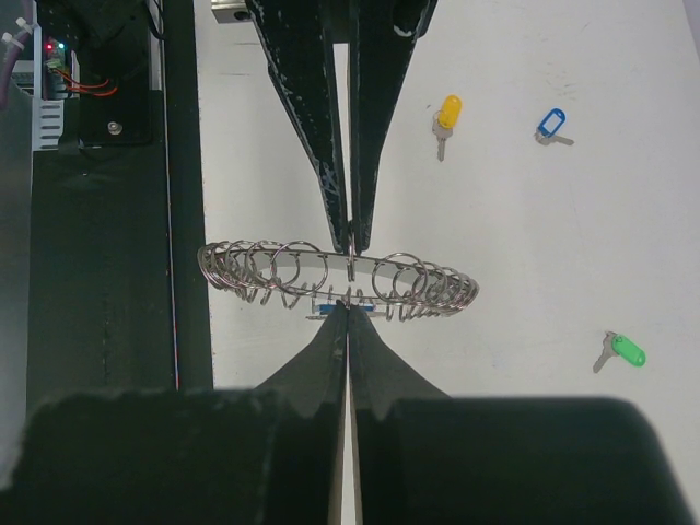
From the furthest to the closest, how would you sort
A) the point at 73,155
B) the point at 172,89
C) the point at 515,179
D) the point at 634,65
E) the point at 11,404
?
the point at 634,65 → the point at 515,179 → the point at 172,89 → the point at 73,155 → the point at 11,404

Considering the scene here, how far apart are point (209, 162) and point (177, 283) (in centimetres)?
13.7

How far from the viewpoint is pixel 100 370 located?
403 millimetres

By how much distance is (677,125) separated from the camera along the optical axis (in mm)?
583

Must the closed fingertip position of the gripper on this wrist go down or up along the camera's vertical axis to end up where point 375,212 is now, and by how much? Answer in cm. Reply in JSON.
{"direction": "up", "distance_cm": 8.0}

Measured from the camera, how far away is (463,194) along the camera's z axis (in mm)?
508

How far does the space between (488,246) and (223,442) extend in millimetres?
500

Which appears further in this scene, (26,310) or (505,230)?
(505,230)

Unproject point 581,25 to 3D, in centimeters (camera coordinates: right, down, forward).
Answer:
(32.1, -33.8, 59.0)

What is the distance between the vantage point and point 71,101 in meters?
0.447

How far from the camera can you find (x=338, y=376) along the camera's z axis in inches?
3.48

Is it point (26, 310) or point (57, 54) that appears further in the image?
point (57, 54)

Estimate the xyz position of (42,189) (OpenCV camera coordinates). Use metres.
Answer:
(-0.311, -0.079, 0.425)

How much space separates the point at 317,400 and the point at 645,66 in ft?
2.418

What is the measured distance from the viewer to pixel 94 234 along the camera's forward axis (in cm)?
42.5

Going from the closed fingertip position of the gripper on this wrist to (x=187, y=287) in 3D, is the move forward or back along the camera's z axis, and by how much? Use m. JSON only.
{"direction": "forward", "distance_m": 0.287}

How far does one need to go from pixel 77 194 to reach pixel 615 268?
617 mm

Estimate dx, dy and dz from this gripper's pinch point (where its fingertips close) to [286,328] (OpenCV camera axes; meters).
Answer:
(-0.066, 0.045, 0.294)

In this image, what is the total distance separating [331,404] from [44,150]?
0.497 m

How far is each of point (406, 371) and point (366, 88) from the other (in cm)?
7.9

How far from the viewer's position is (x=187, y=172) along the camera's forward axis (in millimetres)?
460

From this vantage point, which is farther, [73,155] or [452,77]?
[452,77]

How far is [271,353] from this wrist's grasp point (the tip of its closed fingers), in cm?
30.6

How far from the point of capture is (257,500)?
30mm

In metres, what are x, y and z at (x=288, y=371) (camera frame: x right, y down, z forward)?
(-0.013, 0.022, 0.091)

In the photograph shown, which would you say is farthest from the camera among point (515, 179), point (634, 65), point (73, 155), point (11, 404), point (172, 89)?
point (634, 65)

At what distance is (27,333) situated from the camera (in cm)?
40.0
